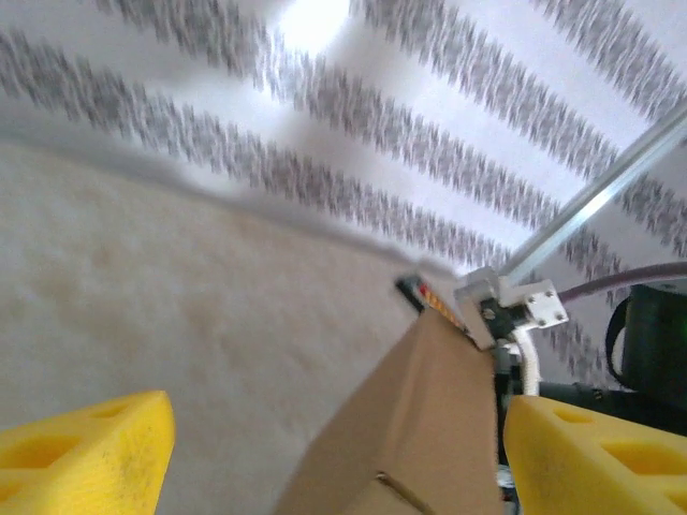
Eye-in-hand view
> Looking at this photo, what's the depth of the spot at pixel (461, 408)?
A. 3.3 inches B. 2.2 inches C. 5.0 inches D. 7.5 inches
D
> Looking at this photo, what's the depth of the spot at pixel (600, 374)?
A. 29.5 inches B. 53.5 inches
A
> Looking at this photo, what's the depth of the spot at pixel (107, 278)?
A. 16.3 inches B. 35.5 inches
A
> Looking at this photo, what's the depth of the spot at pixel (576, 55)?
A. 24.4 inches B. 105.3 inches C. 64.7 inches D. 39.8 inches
A
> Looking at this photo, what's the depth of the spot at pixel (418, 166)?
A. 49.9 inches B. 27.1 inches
B
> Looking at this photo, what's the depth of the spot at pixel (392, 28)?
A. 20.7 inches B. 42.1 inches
A
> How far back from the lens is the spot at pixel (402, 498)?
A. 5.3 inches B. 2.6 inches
A
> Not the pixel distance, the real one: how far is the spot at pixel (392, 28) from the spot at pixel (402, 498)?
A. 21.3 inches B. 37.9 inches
A
